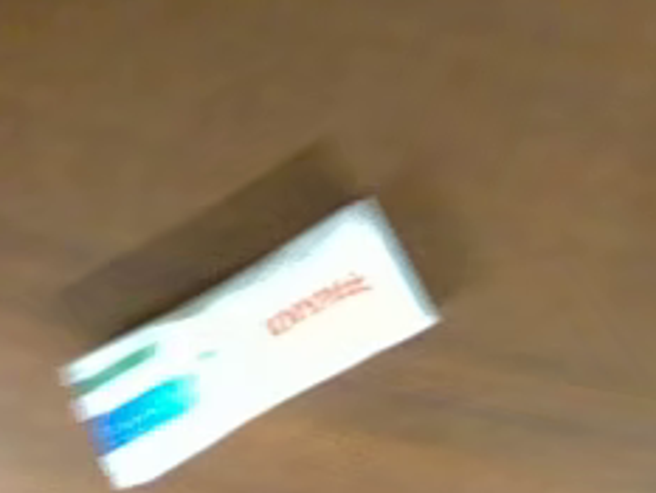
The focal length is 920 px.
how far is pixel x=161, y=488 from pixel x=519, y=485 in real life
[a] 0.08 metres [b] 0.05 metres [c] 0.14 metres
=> c
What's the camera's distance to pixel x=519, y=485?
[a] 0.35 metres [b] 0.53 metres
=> a
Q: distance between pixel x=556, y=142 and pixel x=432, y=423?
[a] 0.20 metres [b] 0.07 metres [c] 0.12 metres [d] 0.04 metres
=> c
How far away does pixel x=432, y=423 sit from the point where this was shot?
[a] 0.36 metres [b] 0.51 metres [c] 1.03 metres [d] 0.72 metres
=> a
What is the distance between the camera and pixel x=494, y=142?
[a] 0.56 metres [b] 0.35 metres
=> b
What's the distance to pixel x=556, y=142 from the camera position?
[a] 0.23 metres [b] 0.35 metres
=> b
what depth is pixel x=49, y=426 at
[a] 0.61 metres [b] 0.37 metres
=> b
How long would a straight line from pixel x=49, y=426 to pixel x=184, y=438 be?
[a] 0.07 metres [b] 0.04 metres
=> a
